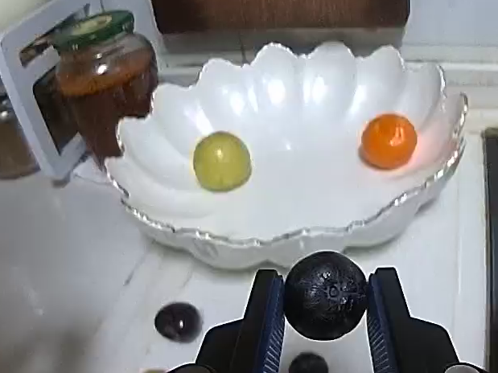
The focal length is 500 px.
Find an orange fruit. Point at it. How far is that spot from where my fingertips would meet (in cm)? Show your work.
Where the fingertips would meet: pixel (328, 285), depth ≈ 12.9 cm
Orange fruit: pixel (388, 141), depth ≈ 38.6 cm
Forward = object depth - fingertip depth = 38.6 - 12.9 = 25.7 cm
Right of the fingertips ≈ 4.9 cm
Down from the fingertips ≈ -4.2 cm
Straight-line distance = sqrt(forward^2 + right^2 + down^2) = sqrt(25.7^2 + 4.9^2 + (-4.2)^2) = 26.5 cm
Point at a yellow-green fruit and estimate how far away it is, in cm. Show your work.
Position in the image: (221, 161)
Opposite edges: (215, 132), (228, 191)
Span in pixels = sqrt((228 - 215)^2 + (191 - 132)^2) = 60 px
Real span ≈ 4.9 cm
Distance from the camera = focal length * real span / span in pixels = 500 * 4.9 / 60 = 40.8 cm
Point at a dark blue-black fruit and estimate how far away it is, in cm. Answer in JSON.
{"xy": [325, 294], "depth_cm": 11.2}
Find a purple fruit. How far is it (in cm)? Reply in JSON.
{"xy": [177, 321], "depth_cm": 28.2}
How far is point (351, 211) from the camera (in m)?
0.365
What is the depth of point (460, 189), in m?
0.384
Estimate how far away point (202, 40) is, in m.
0.535
